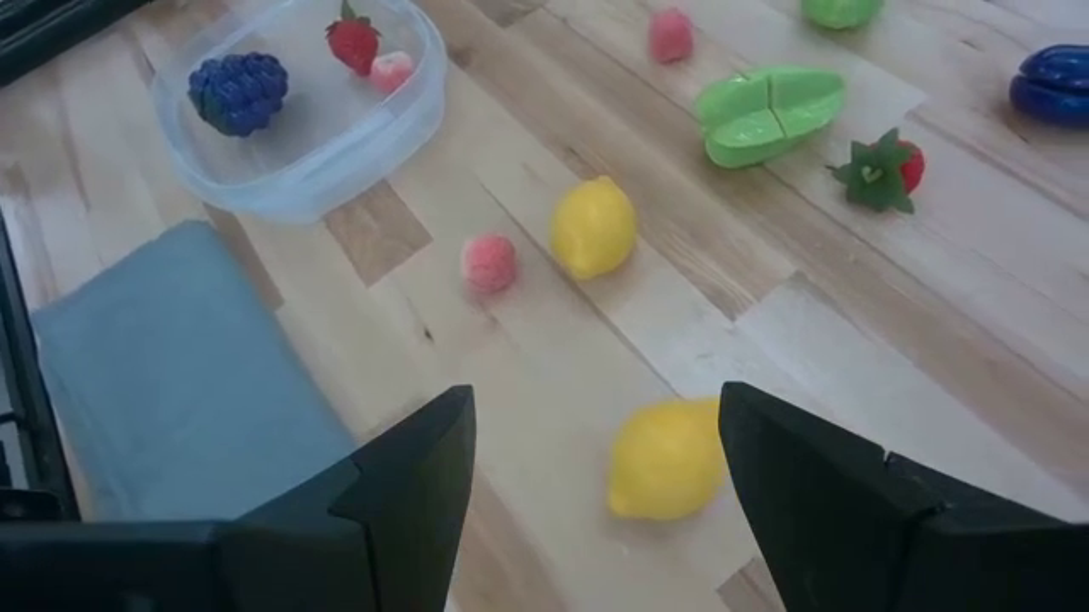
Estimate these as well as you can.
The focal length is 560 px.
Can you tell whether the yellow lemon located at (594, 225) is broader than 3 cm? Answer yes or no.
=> Yes.
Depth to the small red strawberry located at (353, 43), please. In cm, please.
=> 36.4 cm.
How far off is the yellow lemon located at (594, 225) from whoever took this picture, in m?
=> 0.261 m.
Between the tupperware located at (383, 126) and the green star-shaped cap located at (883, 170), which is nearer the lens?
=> The green star-shaped cap.
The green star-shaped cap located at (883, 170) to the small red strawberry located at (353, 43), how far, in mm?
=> 324 mm.
